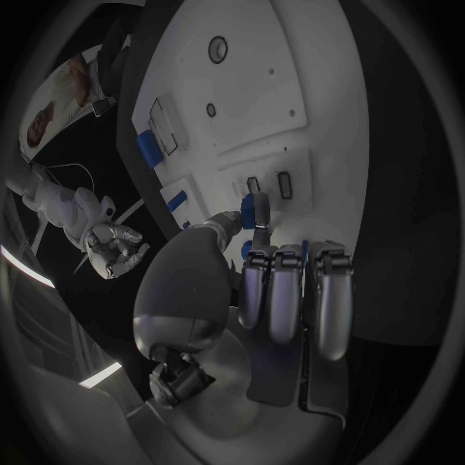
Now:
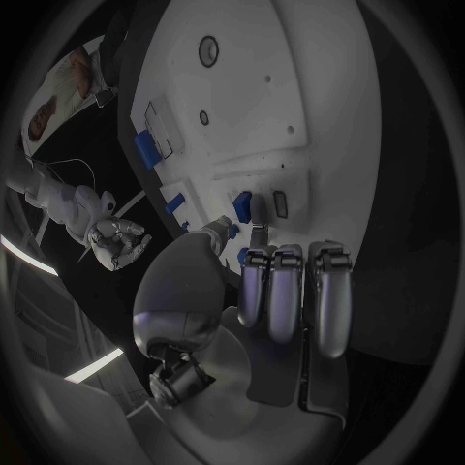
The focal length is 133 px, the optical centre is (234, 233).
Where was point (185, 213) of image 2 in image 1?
[186, 212]
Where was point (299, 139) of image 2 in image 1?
[300, 120]
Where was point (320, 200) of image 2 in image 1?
[321, 177]
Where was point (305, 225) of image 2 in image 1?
[309, 203]
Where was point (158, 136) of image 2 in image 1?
[162, 132]
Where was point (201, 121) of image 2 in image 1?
[208, 113]
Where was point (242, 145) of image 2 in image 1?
[248, 132]
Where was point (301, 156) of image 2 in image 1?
[302, 138]
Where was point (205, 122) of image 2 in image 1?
[212, 114]
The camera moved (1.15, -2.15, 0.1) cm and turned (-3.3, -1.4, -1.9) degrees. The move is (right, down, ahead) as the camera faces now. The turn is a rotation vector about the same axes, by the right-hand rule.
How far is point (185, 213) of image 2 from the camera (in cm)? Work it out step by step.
Same point in image 1: (186, 212)
Lens distortion: small
Corrected for the turn = (186, 212) rotated by (3.3, 1.4, 1.9) degrees = (190, 203)
Shift in y = 203 - 213 = -10 px
Pixels from centre = 203 - 233 = -30 px
Depth = (focal length * move down - pixels from centre * move ahead) / shift = (133 * (-2.15) - (-30) * 0.1) / (-10) = (-285.95 - (-3)) / (-10) = -282.95 / (-10) = 28.3 cm
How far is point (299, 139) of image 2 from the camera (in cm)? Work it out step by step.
Same point in image 1: (300, 120)
Lens distortion: too large to triangulate
Depth: about 7.4 cm
